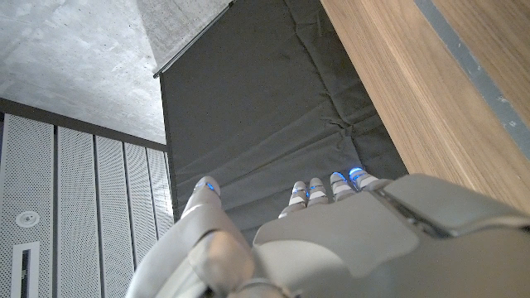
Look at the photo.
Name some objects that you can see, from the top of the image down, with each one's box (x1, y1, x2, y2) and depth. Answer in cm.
black fabric backdrop: [161, 0, 407, 242]; 70.3 cm
wooden panel: [321, 0, 530, 213]; 26.6 cm
white perforated panel: [57, 127, 101, 297]; 103.3 cm
white perforated panel: [96, 137, 134, 298]; 122.0 cm
white perforated panel: [124, 143, 157, 266]; 145.4 cm
white perforated panel: [147, 148, 174, 238]; 168.8 cm

